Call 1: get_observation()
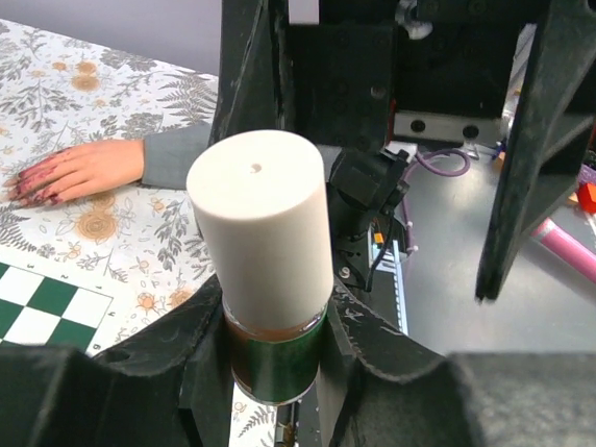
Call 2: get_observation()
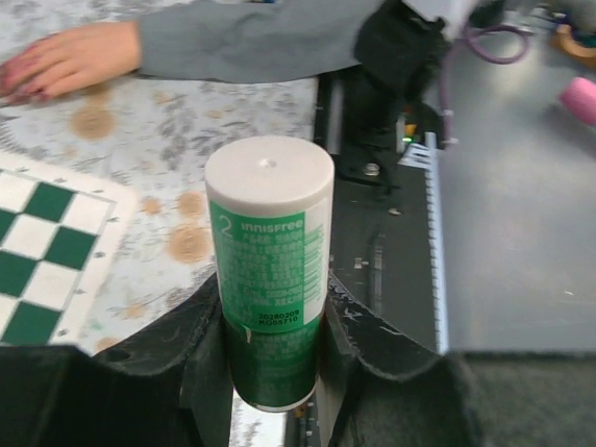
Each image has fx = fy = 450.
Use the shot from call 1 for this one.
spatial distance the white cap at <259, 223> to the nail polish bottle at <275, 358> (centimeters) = 4.4
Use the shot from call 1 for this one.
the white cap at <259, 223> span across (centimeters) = 2.1
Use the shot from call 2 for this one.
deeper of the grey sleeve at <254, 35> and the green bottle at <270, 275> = grey sleeve
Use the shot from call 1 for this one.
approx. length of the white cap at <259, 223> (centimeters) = 4.2
